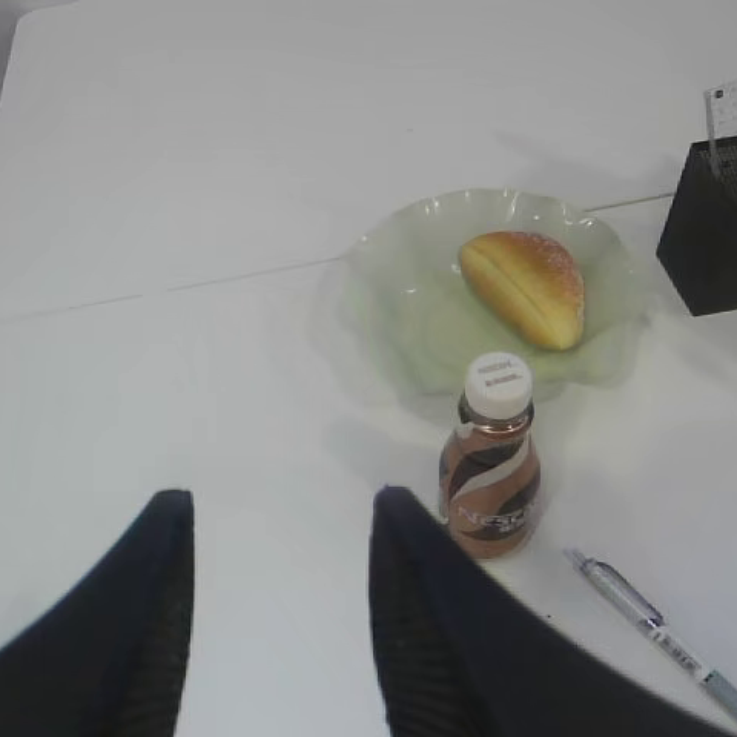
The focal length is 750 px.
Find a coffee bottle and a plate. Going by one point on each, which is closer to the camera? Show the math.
Coffee bottle: at (489, 461), depth ≈ 40.0 cm
Plate: at (413, 313), depth ≈ 61.1 cm
Depths: 40.0 < 61.1
Closer: coffee bottle
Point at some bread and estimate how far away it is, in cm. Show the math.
Pixel: (527, 277)
Edges: (484, 235), (581, 332)
Apparent size = √((581 − 484)² + (332 − 235)²) = 137 px
Physical size ≈ 10.2 cm
Depth = focal length × physical size ÷ apparent size = 750 × 10.2 ÷ 137 = 55.8 cm
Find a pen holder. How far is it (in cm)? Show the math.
Pixel: (707, 246)
Edges: (707, 142), (707, 313)
Apparent size = 313 − 142 = 171 px
Physical size ≈ 12.4 cm
Depth = focal length × physical size ÷ apparent size = 750 × 12.4 ÷ 171 = 54.4 cm
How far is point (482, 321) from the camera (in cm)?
59.5
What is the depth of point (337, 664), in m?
0.46
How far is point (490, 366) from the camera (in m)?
0.38
